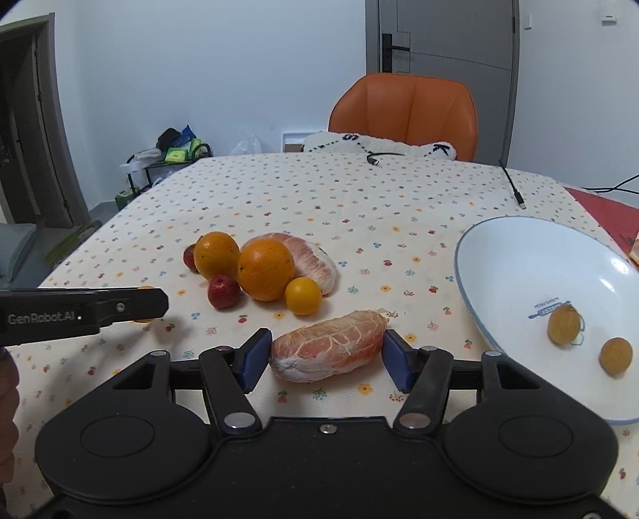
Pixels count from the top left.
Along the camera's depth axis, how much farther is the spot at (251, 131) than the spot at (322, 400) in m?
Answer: Roughly 1.535 m.
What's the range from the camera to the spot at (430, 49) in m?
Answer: Depth: 1.244 m.
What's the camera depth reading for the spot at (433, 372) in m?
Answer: Looks like 0.079 m.
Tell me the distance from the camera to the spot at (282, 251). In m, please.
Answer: The camera is 0.201 m from the spot at (282, 251).
